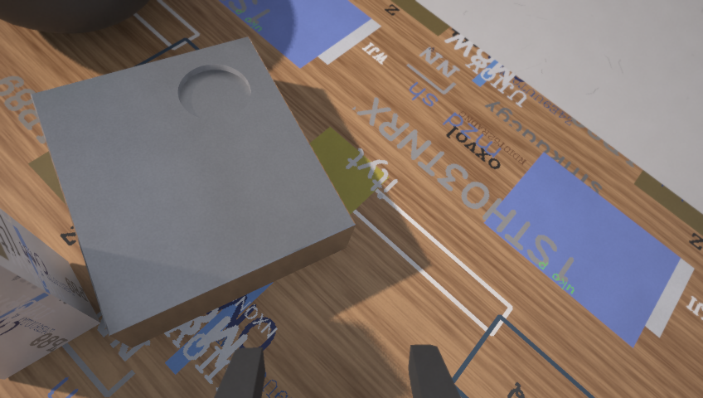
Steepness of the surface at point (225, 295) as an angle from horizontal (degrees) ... 90
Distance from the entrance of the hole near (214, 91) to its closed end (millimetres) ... 3
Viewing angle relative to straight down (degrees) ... 28
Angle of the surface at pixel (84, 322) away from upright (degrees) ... 0
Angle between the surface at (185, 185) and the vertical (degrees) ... 90
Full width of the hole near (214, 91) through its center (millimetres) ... 29
